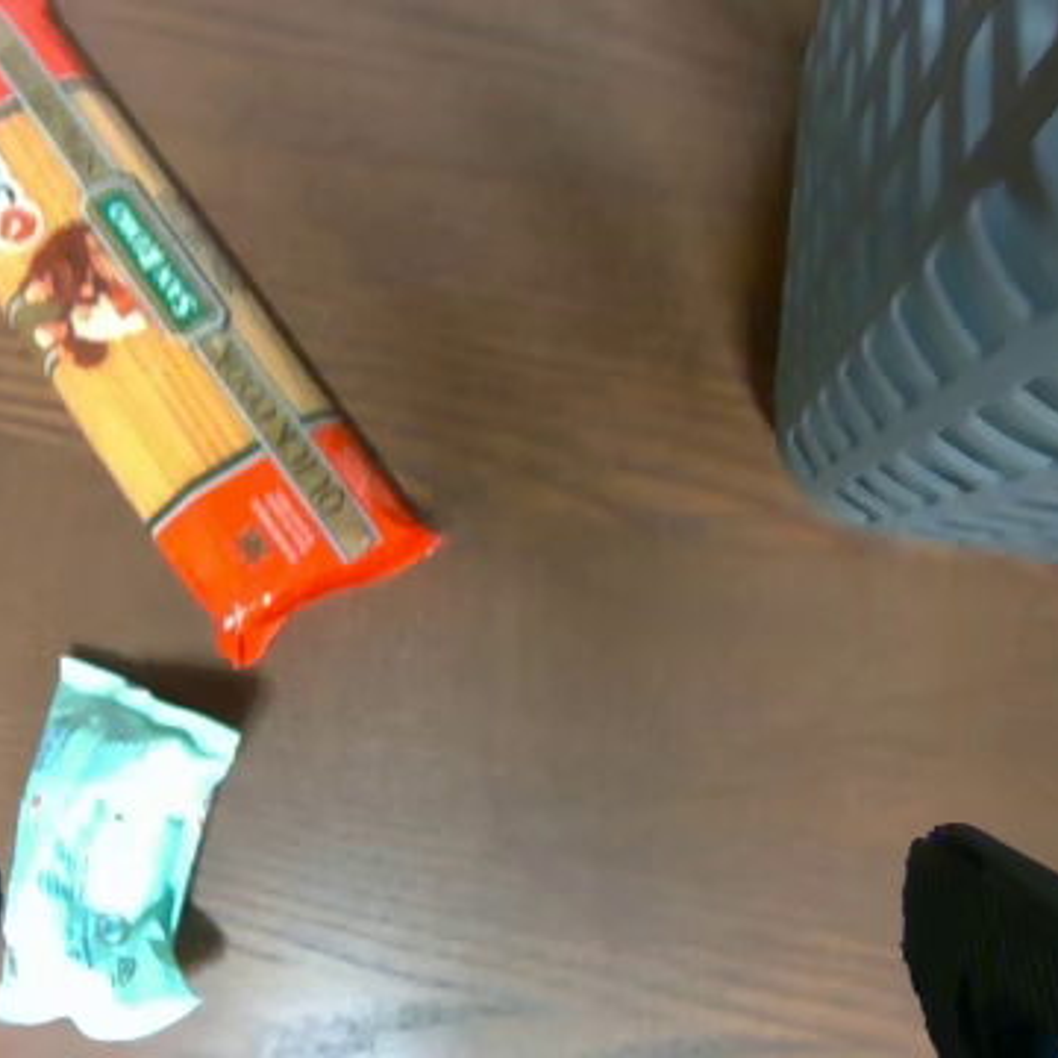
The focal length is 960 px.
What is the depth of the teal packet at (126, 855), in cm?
33.3
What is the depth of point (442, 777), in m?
0.362
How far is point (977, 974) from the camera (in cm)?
8.2
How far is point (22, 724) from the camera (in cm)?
36.6
